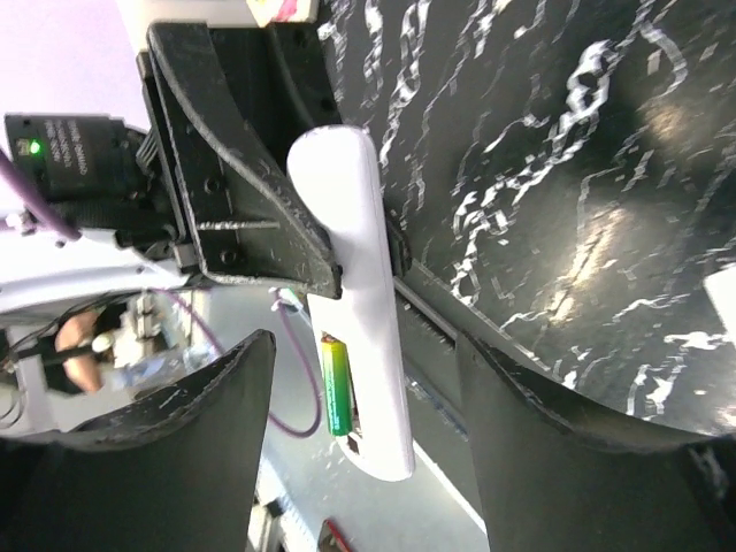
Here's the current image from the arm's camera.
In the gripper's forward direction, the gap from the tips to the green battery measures 0.6 cm.
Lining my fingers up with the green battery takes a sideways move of 1.2 cm to the left.
